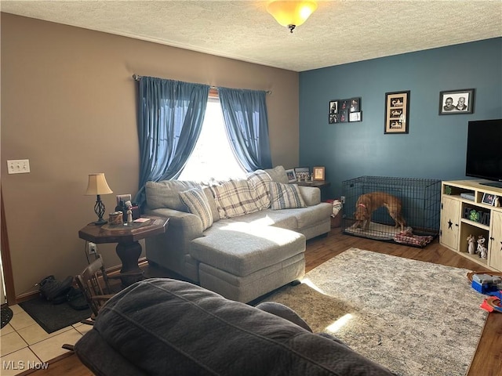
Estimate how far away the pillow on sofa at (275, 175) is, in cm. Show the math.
Edges: (265, 171), (286, 171)
Real size ≈ 30.3 cm
Apparent size = 286 - 265 = 21 px
Focal length ≈ 350 px
Depth = focal length * real size / apparent size = 350 * 30.3 / 21 = 505.0 cm
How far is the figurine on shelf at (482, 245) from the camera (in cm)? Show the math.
Edges: (482, 235), (482, 258)
Real size ≈ 24.7 cm
Apparent size = 258 - 235 = 23 px
Depth = focal length * real size / apparent size = 350 * 24.7 / 23 = 375.9 cm
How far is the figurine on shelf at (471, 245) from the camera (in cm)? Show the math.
Edges: (471, 234), (472, 254)
Real size ≈ 21.8 cm
Apparent size = sqrt((472 - 471)^2 + (254 - 234)^2) = 20 px
Depth = focal length * real size / apparent size = 350 * 21.8 / 20 = 381.5 cm
